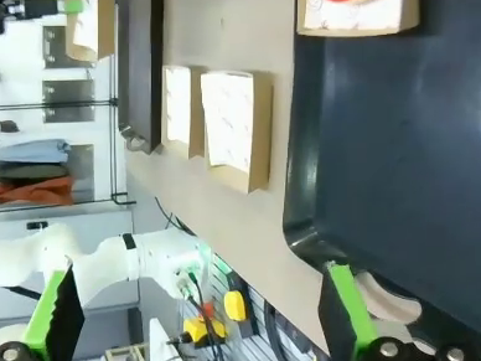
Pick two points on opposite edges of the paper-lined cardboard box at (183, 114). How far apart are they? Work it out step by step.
Actual size ≈ 15.2 cm
Opposite edges: (183, 67), (183, 158)
Size in the image = 158 - 67 = 91 px
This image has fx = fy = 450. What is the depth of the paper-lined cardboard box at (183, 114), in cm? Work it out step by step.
Depth = focal length × actual size / size in the image = 450 × 15.2 / 91 = 75.2 cm
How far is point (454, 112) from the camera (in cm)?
28.7
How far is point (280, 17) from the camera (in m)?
0.486
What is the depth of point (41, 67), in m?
4.215
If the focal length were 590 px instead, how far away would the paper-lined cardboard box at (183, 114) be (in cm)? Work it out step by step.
Depth = focal length × actual size / size in the image = 590 × 15.2 / 91 = 98.5 cm
